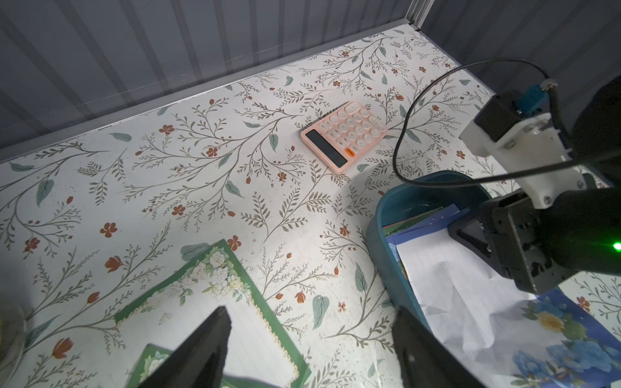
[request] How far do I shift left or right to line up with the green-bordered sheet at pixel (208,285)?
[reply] left by 11.3 cm
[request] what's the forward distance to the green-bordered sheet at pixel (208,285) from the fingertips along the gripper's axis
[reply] 11.0 cm
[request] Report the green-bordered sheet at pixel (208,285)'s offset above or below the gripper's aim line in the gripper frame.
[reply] down by 10.6 cm
